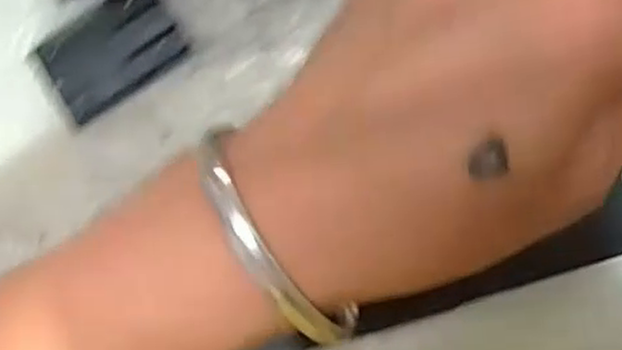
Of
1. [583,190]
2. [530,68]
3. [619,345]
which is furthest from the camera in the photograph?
[619,345]

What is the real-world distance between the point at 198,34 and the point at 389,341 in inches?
5.21

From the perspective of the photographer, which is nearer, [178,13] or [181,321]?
[181,321]

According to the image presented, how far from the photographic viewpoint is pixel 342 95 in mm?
150

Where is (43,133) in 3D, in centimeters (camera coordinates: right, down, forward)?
(-10.1, -1.6, 27.3)

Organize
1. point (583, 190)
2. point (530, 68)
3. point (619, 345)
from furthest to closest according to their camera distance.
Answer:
point (619, 345)
point (583, 190)
point (530, 68)

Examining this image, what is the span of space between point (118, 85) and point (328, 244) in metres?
0.151

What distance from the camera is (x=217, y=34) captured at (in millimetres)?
272

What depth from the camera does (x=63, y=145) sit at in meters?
0.273

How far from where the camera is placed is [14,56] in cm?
27.5

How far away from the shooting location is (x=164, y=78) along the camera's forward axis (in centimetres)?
27.3

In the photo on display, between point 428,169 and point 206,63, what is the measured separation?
14.9cm

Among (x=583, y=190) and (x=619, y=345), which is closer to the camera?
(x=583, y=190)

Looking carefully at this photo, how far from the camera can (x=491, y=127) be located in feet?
0.460

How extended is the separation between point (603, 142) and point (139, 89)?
0.169 m

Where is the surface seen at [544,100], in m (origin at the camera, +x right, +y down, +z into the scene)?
(0.042, -0.013, 0.138)

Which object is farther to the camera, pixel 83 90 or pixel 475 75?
pixel 83 90

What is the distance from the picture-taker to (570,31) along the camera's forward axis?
0.135 meters

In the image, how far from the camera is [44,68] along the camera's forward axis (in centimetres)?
27.5

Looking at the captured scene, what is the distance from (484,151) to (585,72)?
22 millimetres

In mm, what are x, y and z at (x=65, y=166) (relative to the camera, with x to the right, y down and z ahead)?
(-93, -3, 273)

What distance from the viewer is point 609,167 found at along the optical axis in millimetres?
165
